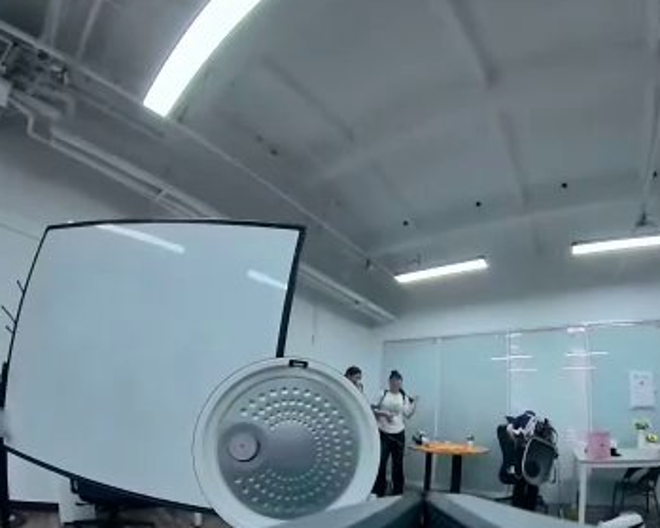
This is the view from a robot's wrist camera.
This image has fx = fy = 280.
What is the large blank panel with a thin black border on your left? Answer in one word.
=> Whiteboard
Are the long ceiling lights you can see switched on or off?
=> Switched on
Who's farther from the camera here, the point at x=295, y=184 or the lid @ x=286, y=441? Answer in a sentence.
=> The point at x=295, y=184, it's more distant.
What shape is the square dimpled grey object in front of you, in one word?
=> Round
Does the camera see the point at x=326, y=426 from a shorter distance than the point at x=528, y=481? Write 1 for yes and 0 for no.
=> 1
